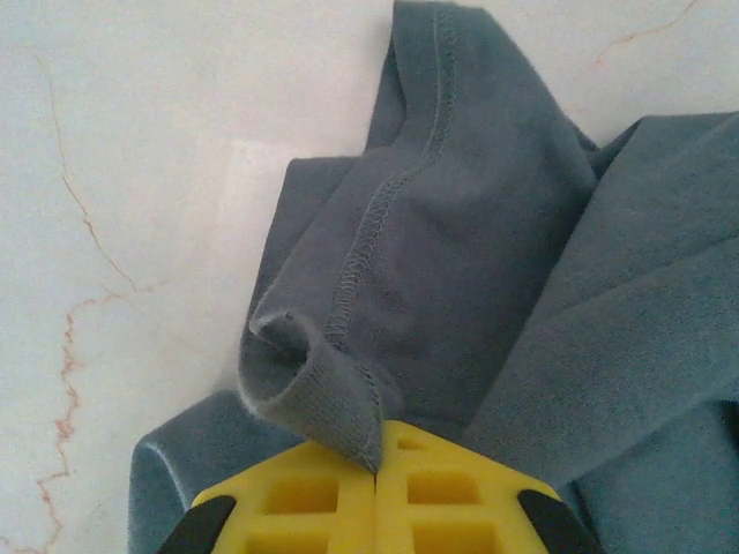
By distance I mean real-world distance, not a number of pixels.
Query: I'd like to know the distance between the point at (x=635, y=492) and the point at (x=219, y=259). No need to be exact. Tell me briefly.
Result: About 6 inches apart.
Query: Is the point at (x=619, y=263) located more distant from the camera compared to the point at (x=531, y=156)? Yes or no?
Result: No.
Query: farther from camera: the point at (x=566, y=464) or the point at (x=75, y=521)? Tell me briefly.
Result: It's the point at (x=75, y=521).
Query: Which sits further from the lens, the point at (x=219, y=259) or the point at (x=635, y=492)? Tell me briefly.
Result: The point at (x=219, y=259) lies farther out.
